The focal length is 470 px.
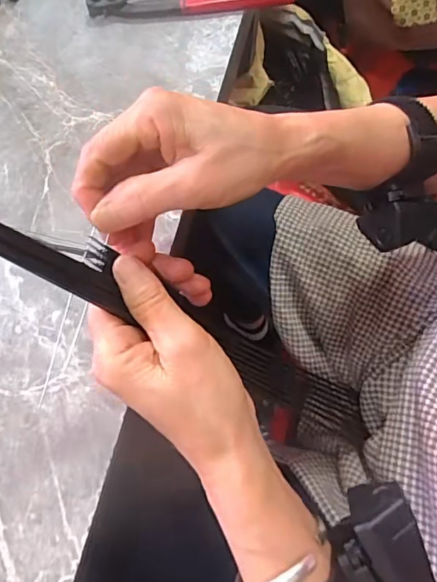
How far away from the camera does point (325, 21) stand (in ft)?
2.52

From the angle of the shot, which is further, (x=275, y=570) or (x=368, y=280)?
(x=368, y=280)

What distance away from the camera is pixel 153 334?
0.25 meters

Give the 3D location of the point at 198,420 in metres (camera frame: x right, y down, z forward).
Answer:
(-0.011, 0.062, 0.250)

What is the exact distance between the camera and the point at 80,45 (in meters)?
0.41

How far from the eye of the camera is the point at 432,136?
31.5cm

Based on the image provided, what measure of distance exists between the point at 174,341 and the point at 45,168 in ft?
0.71

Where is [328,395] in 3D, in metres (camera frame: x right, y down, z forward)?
(0.123, 0.112, 0.575)

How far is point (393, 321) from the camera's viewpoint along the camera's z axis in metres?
0.49

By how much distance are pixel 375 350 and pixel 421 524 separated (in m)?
0.15

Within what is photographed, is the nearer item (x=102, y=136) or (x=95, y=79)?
(x=102, y=136)

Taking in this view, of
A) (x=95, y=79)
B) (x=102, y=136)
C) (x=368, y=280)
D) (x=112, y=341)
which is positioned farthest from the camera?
(x=368, y=280)

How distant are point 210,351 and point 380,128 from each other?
180 millimetres

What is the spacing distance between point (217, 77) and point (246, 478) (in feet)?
1.05

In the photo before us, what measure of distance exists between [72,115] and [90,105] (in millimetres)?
19

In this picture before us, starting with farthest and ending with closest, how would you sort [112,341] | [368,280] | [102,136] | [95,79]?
[368,280] > [95,79] > [112,341] > [102,136]

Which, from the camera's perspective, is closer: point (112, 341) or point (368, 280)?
point (112, 341)

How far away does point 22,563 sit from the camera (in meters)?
0.30

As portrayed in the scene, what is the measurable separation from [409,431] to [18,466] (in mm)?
330

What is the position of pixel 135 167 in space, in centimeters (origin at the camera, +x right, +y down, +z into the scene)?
(-5.1, -7.6, 27.4)

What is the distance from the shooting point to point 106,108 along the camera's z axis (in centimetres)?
39.2

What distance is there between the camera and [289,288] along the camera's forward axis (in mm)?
535

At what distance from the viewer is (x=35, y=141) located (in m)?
0.38
